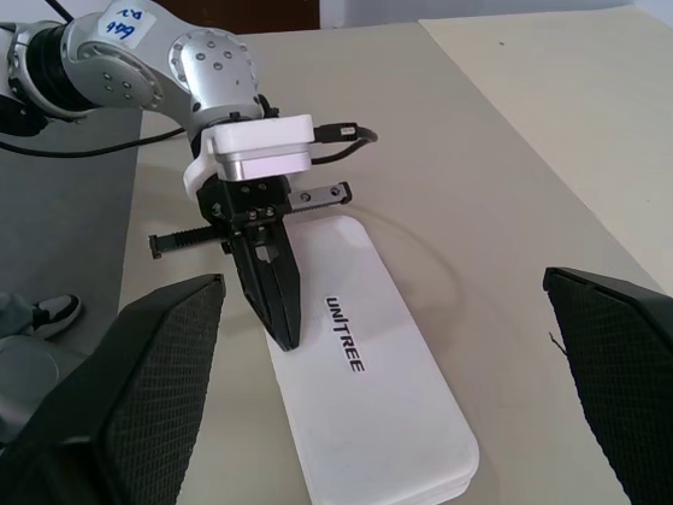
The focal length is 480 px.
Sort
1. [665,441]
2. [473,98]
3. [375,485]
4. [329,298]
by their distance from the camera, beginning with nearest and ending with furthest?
[665,441] → [375,485] → [329,298] → [473,98]

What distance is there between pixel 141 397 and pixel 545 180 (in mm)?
445

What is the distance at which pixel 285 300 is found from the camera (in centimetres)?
27.2

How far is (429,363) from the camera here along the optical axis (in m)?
0.291

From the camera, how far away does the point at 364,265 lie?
34.5 cm

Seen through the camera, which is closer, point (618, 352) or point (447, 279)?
point (618, 352)

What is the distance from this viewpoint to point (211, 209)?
0.910 ft

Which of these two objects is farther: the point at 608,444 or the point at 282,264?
the point at 282,264

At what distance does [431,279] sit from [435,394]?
93 millimetres

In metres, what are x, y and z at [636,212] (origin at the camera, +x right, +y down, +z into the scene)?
(0.264, -0.035, 0.408)

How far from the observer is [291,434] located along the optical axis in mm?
266

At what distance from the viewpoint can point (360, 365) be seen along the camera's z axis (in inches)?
11.64

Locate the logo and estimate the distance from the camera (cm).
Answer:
(343,334), 31.0 cm

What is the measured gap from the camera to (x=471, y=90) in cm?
55.4

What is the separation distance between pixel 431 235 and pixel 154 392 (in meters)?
0.330

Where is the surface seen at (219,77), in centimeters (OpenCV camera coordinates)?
(-7.0, -10.5, 28.4)

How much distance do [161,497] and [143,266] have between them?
0.310 metres

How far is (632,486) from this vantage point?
7.1 cm
